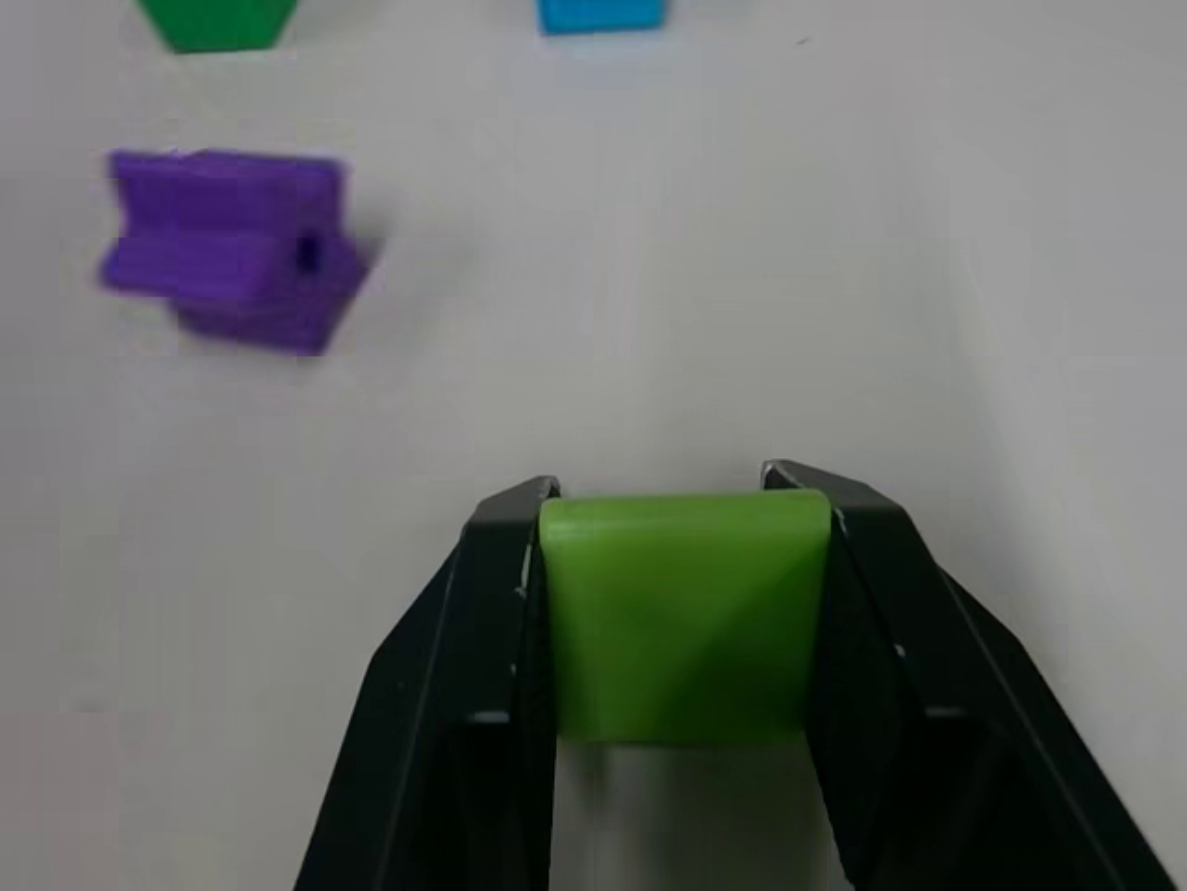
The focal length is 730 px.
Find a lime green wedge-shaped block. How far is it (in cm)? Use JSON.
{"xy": [229, 28], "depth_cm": 18.9}
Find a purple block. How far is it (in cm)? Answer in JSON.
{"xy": [232, 236], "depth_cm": 11.7}
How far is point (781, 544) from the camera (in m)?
0.072
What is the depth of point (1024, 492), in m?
0.100
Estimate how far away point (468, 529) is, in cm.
7.3
